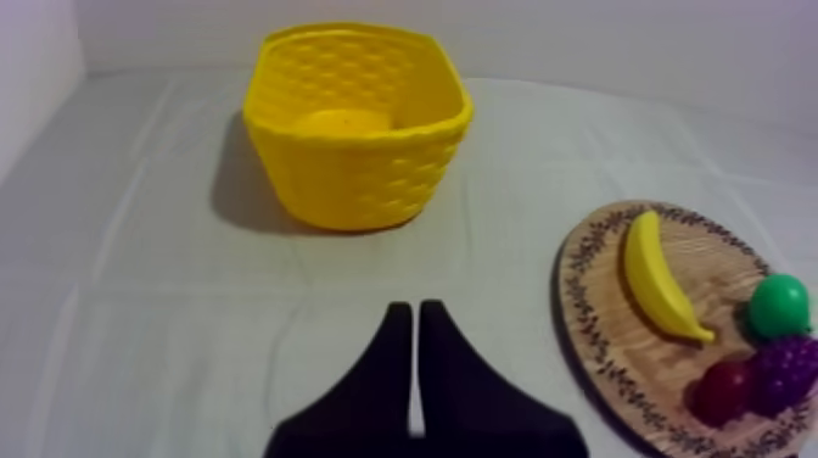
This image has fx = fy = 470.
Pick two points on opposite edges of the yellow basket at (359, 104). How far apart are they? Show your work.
Actual size ≈ 17.9 cm
Edges: (247, 126), (466, 126)
Size in the image = 466 − 247 = 219 px
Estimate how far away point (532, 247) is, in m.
0.452
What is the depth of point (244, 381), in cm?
31.4
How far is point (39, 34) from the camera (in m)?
0.471
